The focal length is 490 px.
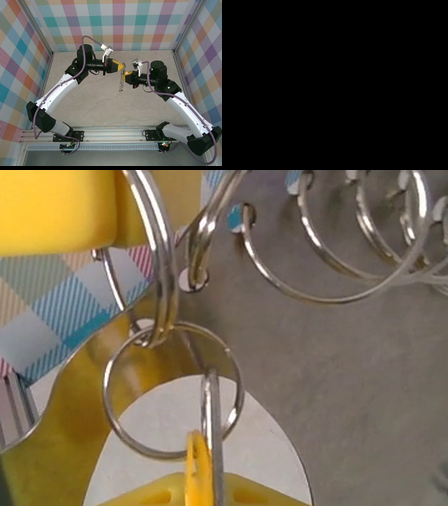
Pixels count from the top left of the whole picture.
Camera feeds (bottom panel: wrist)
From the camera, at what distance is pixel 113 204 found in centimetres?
5.5

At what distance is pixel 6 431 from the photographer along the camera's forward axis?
686 millimetres

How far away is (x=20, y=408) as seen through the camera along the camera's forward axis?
705mm

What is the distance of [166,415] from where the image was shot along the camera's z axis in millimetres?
585

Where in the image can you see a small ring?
[125,435]

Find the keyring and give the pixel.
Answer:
(211, 454)

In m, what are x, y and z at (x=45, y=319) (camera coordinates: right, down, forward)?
(-0.286, -0.030, 0.768)

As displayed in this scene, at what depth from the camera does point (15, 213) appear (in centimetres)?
5.7

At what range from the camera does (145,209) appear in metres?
0.055

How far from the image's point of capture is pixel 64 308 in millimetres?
775

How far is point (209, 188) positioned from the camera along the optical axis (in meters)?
0.805
